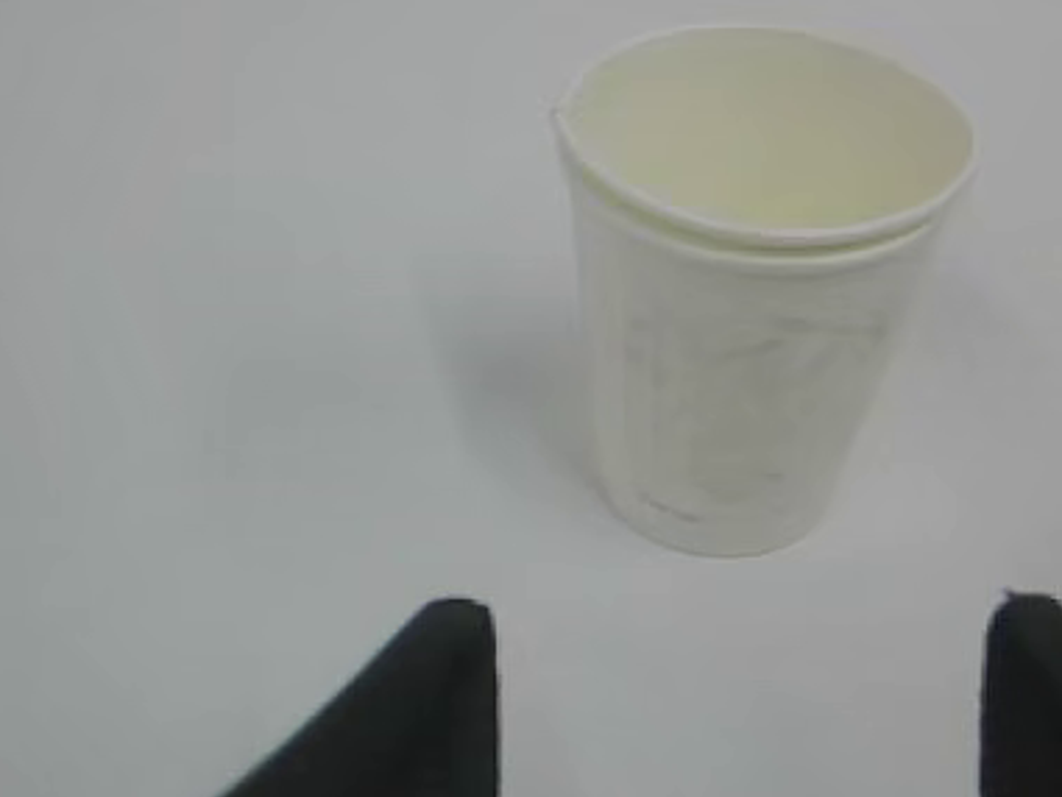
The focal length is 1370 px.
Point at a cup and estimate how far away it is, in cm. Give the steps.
Pixel: (762, 174)
Endpoints: (608, 501), (808, 35)
Apparent span = √((808 − 608)² + (501 − 35)²) = 507 px
Real span ≈ 10.1 cm
Distance from the camera = focal length × real span ÷ apparent span = 1370 × 10.1 ÷ 507 = 27.3 cm
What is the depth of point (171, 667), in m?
0.24
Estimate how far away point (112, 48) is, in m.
0.40
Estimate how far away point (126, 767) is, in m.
0.23
